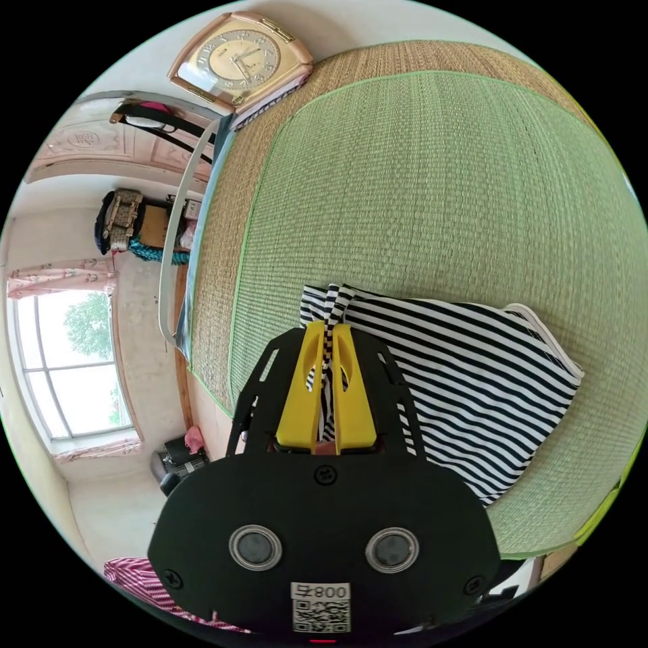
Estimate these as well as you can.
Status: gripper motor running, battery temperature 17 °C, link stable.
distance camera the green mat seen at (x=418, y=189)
145 mm
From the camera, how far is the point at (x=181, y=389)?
2106 mm
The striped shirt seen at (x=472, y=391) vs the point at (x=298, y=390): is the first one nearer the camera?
No
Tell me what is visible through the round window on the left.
The window is rectangular; a green tree is visible.
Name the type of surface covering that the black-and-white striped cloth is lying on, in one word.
Mat
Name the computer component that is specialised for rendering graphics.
The GPU
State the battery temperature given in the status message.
17 °C
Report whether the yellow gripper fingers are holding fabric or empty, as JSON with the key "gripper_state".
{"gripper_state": "holding fabric"}
